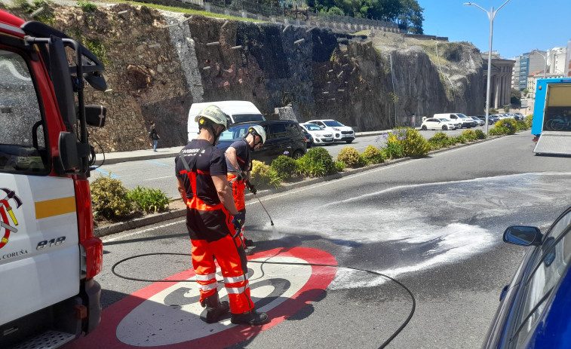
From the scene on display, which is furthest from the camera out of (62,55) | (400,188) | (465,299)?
(400,188)

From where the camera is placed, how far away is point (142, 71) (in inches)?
1067

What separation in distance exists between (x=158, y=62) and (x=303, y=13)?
40.8m

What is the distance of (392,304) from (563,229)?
2329mm

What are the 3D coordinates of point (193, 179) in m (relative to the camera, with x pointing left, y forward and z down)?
(0.83, 3.94, 0.05)

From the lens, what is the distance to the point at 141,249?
21.4 ft

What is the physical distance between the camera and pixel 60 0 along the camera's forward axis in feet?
81.2

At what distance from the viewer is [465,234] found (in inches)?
273

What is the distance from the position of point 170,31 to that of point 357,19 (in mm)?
54538

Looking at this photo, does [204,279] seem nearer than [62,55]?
No

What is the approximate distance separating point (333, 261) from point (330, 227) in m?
1.86

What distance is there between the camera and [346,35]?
159 ft

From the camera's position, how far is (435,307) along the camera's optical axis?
170 inches

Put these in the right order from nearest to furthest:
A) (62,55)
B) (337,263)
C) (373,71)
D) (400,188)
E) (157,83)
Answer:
(62,55)
(337,263)
(400,188)
(157,83)
(373,71)

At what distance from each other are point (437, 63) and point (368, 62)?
28935 mm

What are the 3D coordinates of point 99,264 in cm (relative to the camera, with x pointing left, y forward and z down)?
(140, 330, 68)

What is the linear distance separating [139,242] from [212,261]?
128 inches

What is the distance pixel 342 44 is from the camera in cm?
4722

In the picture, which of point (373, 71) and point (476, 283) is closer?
point (476, 283)

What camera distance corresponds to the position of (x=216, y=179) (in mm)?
3748

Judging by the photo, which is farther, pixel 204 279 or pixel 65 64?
pixel 204 279

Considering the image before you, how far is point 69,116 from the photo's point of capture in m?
2.94

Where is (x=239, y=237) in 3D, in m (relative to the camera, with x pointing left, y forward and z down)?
(0.42, 4.00, 0.58)
